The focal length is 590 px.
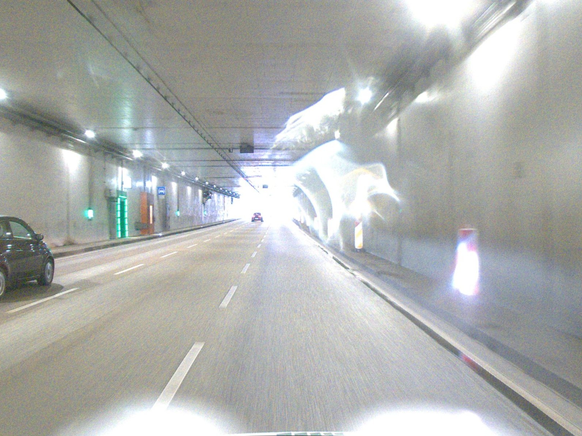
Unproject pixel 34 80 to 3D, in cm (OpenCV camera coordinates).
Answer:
(-709, -363, 1625)

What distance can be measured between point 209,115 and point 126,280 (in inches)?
397

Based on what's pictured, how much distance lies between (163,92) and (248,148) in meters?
14.3

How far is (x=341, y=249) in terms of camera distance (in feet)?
79.9

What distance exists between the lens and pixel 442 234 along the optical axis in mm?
12682

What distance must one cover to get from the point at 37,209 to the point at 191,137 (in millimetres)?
8924

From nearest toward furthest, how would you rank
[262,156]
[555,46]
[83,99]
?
1. [555,46]
2. [83,99]
3. [262,156]

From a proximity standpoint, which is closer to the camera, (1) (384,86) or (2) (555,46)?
(2) (555,46)

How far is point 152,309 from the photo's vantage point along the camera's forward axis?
9.63m

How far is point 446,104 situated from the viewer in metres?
12.2

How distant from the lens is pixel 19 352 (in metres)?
6.64

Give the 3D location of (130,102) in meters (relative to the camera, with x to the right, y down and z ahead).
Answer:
(-5.37, -3.69, 19.66)

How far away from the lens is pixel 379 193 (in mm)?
20640

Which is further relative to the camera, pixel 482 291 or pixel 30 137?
pixel 30 137

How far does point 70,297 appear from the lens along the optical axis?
35.8 ft

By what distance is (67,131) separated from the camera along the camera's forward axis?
24521mm

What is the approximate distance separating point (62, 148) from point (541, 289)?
21.4 m

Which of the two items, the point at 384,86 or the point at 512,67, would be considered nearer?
the point at 512,67

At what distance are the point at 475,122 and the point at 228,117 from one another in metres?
13.8

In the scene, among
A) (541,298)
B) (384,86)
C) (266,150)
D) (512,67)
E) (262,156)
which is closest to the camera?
(541,298)

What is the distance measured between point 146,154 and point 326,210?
45.2 feet

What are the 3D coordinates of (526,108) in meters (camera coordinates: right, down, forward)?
(3.34, -1.48, 8.29)

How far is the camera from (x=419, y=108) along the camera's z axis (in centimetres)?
1443
